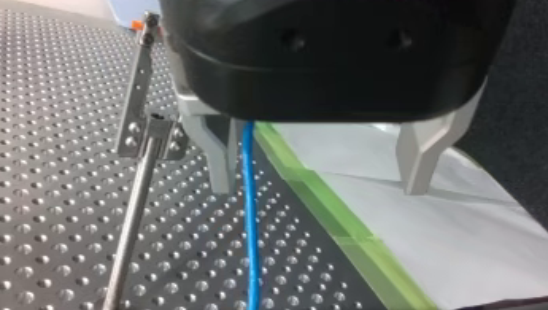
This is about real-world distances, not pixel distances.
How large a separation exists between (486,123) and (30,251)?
70.2 centimetres

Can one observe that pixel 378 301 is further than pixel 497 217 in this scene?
No

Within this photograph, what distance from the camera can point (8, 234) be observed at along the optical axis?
297 millimetres

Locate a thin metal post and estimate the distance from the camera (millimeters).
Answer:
(135, 197), 229 millimeters

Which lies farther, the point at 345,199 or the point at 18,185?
the point at 345,199

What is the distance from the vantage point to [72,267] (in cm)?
28.9

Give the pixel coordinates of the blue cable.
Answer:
(248, 220)

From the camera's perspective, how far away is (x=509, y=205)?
0.66 m

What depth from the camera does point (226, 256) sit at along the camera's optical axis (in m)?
0.34

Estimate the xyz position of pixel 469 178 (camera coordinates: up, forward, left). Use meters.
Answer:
(-0.035, 0.706, -0.287)

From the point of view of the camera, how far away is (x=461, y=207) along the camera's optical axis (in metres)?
0.59

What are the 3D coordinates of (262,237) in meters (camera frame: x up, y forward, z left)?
(-0.065, 0.380, 0.009)

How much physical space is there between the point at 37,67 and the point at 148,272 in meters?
0.34

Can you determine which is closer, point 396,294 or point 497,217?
point 396,294

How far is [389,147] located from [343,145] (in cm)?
11.0

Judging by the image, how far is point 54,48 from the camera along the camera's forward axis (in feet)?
1.99

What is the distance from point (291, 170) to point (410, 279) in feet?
0.56

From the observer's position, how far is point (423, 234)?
48.1 centimetres

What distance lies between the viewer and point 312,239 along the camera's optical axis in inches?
15.82
